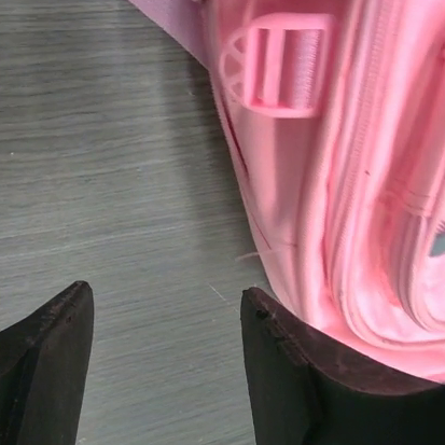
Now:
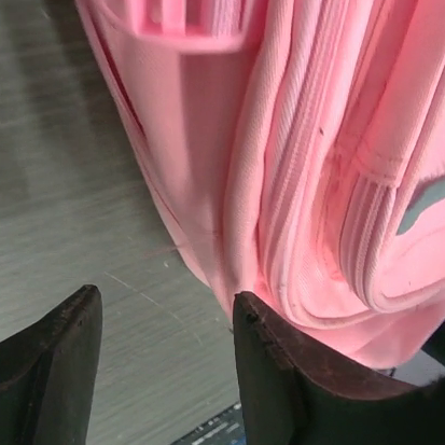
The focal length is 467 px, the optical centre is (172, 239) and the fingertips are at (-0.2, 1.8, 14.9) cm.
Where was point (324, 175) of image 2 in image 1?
[378, 210]
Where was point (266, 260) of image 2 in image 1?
[330, 272]
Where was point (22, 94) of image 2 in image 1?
[168, 142]
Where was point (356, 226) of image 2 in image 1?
[398, 249]
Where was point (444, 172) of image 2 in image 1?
out of view
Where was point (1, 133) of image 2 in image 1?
[150, 167]
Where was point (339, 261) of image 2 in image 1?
[391, 282]
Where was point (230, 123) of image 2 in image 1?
[306, 165]
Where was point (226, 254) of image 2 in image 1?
[299, 262]
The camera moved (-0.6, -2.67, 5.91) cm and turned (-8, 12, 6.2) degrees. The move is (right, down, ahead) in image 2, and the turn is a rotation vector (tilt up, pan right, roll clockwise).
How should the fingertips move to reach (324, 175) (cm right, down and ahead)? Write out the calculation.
Match in image 1: (378, 210)
Lens distortion: small
Corrected for the turn = (378, 210) rotated by (8, -12, -6.2) degrees = (265, 131)
Shift in x = 265 − 324 = -59 px
Pixels from centre = 265 − 172 = 93 px
Depth = (focal length × move right − pixels from centre × move ahead) ÷ shift = (467 × (-0.6) − 93 × 5.91) ÷ (-59) = (-280.2 − 549.63) ÷ (-59) = -829.83 ÷ (-59) = 14.1 cm
Right of the camera = (x − centre x) × depth ÷ focal length = (324 − 172) × 14.1 ÷ 467 = 4.6 cm
Down from the camera = (y − centre y) × depth ÷ focal length = (175 − 239) × 14.1 ÷ 467 = -1.9 cm
Offset = (right, down, depth) − fingertips = (4.6, -1.9, 14.1) − (-0.2, 1.8, 14.9) = (4.8, -3.7, -0.8) cm
Between the fingers? no
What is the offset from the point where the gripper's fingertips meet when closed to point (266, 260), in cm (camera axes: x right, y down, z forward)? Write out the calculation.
Match in image 1: (330, 272)
Lens distortion: small
Corrected for the turn = (330, 272) rotated by (8, -12, -6.2) degrees = (226, 195)
Shift in y = 195 − 260 = -65 px
Pixels from centre = 195 − 239 = -44 px
Depth = (focal length × move down − pixels from centre × move ahead) ÷ shift = (467 × (-2.67) − (-44) × 5.91) ÷ (-65) = (-1246.89 − (-260.04)) ÷ (-65) = -986.85 ÷ (-65) = 15.2 cm
Right of the camera = (x − centre x) × depth ÷ focal length = (266 − 172) × 15.2 ÷ 467 = 3.1 cm
Down from the camera = (y − centre y) × depth ÷ focal length = (260 − 239) × 15.2 ÷ 467 = 0.7 cm
Offset = (right, down, depth) − fingertips = (3.1, 0.7, 15.2) − (-0.2, 1.8, 14.9) = (3.3, -1.1, 0.3) cm
Between the fingers? maybe
